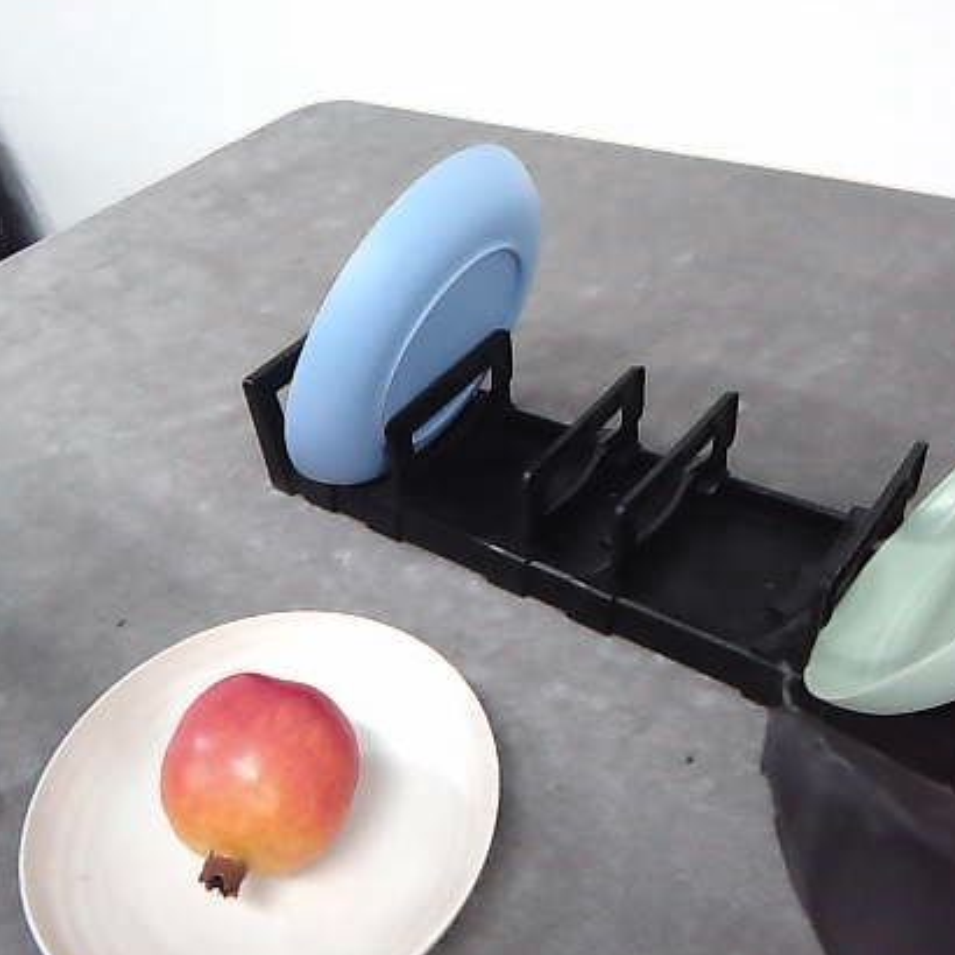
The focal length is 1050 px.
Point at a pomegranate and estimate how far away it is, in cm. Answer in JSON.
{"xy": [264, 751], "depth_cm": 40.3}
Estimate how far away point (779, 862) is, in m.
0.402
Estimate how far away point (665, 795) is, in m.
0.435
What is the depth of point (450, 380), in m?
0.561
